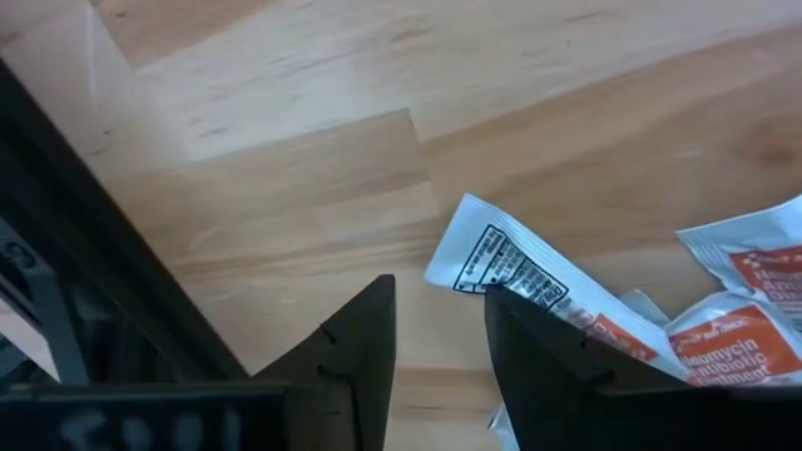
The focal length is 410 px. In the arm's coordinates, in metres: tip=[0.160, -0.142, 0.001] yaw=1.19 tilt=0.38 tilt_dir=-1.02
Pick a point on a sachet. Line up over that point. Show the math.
Sachet: at (509, 266)
Spot straight below the gripper: (446, 281)
Offset right in the picture ≈ 0.017 m
Offset up in the picture ≈ 0.010 m
Picture right, in the arm's axes = (cos(yaw), sin(yaw)) = (cos(1.19), sin(1.19)) = (0.372, 0.928)
Picture up, in the arm's axes = (-sin(yaw), cos(yaw)) = (-0.928, 0.372)
Move = offset right × picture right + offset up × picture up = 0.017 × (0.372, 0.928) + 0.010 × (-0.928, 0.372) = (-0.003, 0.019) m
New position = tip + move = (0.160, -0.142) + (-0.003, 0.019) = (0.157, -0.123) m
Length of the move = √((-0.003)² + 0.019²) = 0.019 m
Already lined up (within 0.02 m)? 0.019 < 0.02, so yes
